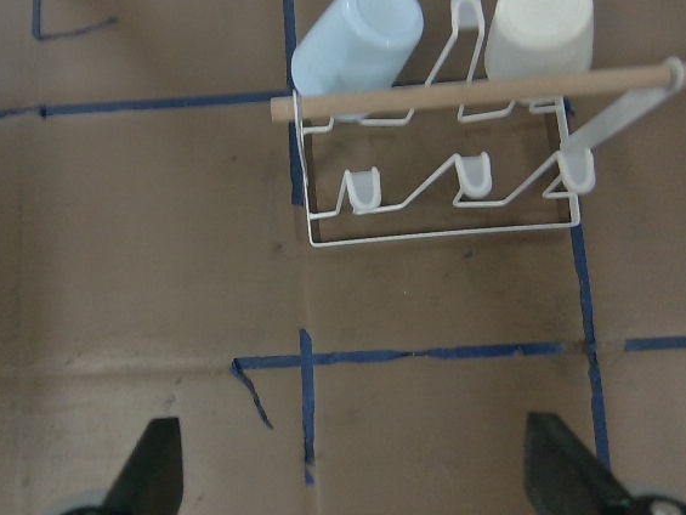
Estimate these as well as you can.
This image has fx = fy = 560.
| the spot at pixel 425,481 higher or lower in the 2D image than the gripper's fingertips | lower |
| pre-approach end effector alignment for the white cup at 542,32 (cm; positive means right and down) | 13.5, -15.6 |
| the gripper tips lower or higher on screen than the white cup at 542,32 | lower |
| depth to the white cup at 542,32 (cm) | 35.6 |
